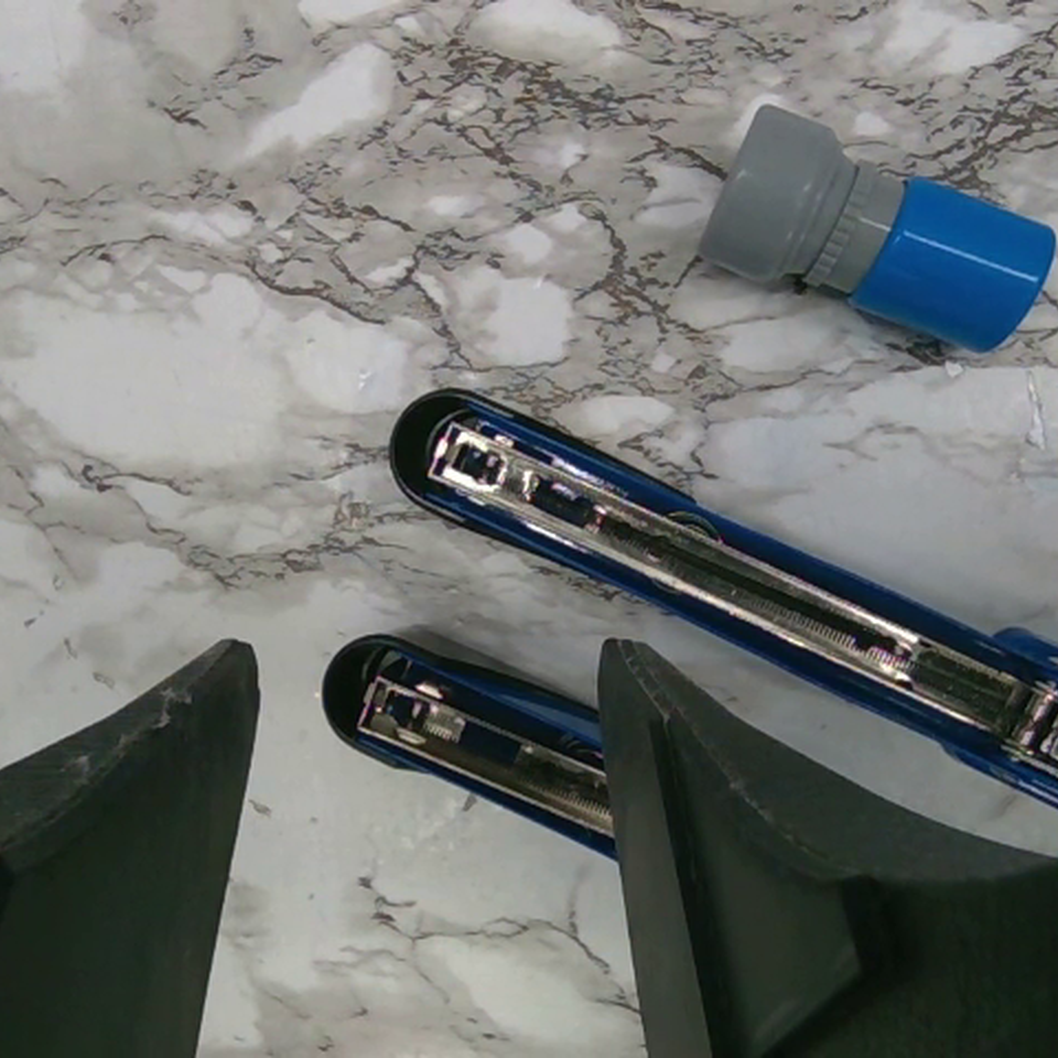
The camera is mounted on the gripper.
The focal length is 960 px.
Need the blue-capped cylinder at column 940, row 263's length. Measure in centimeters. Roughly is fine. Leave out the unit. 6
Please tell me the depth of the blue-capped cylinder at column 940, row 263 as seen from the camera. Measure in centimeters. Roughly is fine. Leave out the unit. 19
